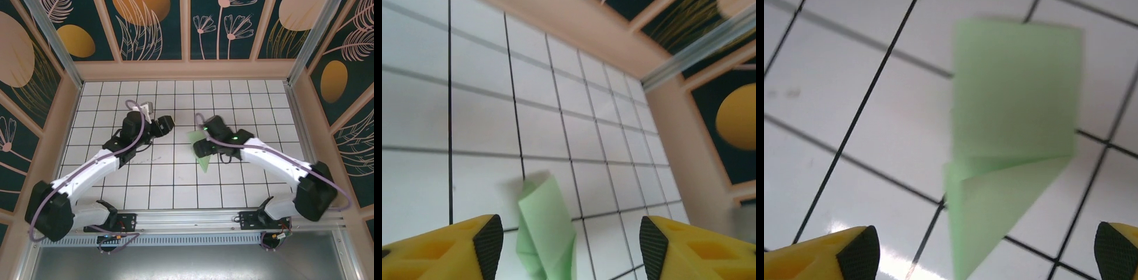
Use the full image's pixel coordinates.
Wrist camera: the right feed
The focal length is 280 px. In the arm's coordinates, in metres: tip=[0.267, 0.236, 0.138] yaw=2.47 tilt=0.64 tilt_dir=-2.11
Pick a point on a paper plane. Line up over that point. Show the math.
Paper plane: at (1009, 135)
Spot straight below the gripper: (1001, 207)
Error right in the picture ~ 0.008 m
Error up in the picture ~ 0.057 m
Picture right, in the arm's axes = (cos(yaw), sin(yaw)) = (cos(2.47), sin(2.47)) = (-0.783, 0.622)
Picture up, in the arm's axes = (-sin(yaw), cos(yaw)) = (-0.622, -0.783)
Move = error right * picture right + error up * picture up = 0.008 * (-0.783, 0.622) + 0.057 * (-0.622, -0.783) = (-0.042, -0.040) m
New position = tip + move = (0.267, 0.236) + (-0.042, -0.040) = (0.225, 0.196) m
Length of the move = sqrt((-0.042)**2 + (-0.040)**2) = 0.058 m
Lined up before the move (within 0.02 m)? 0.058 >= 0.02, so no
